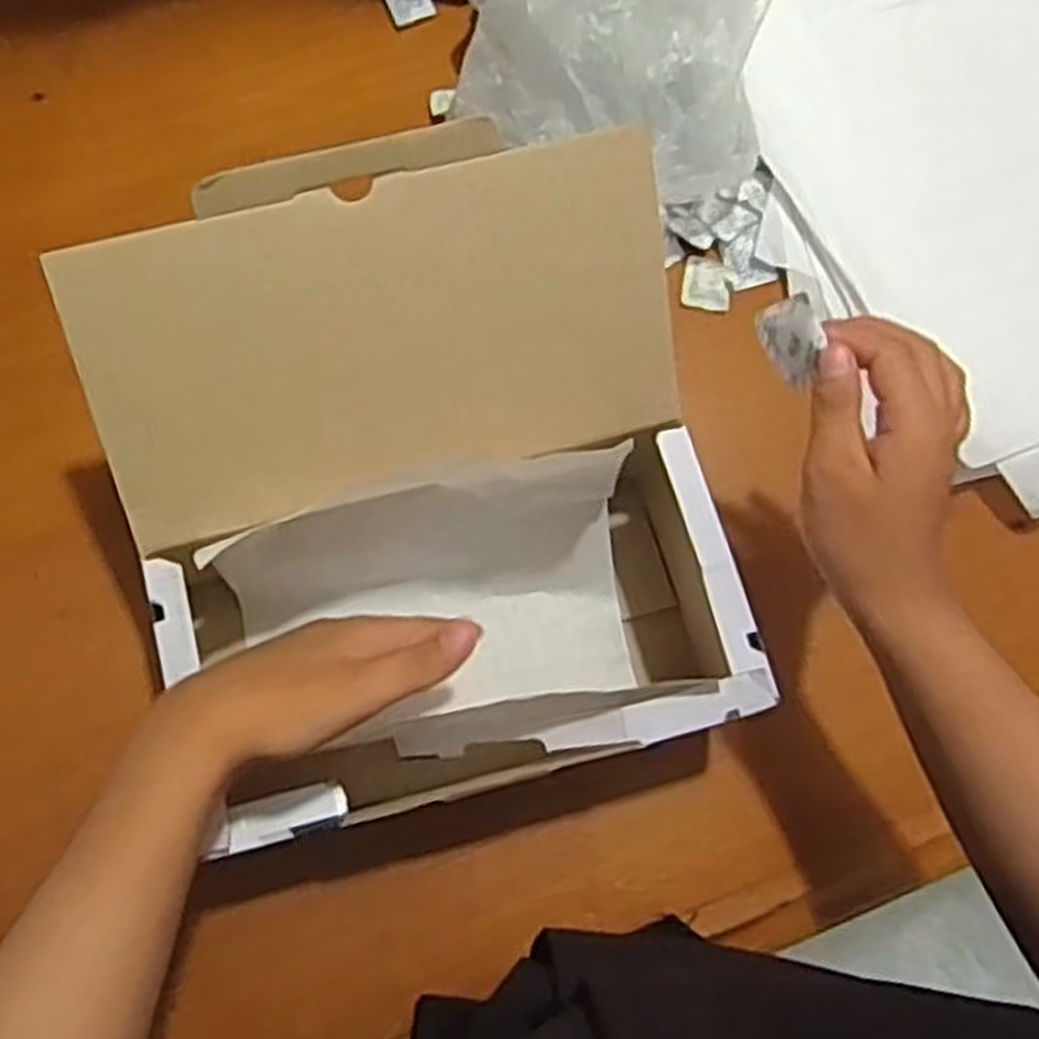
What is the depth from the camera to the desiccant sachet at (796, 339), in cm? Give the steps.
Edges: (769, 306), (813, 378)
Physical span parallel to the image plane: about 3.6 cm
Apparent span = sqrt((813 - 769)^2 + (378 - 306)^2) = 84 px
Focal length: about 980 px
Depth = focal length * physical span / apparent span = 980 * 3.6 / 84 = 42.0 cm
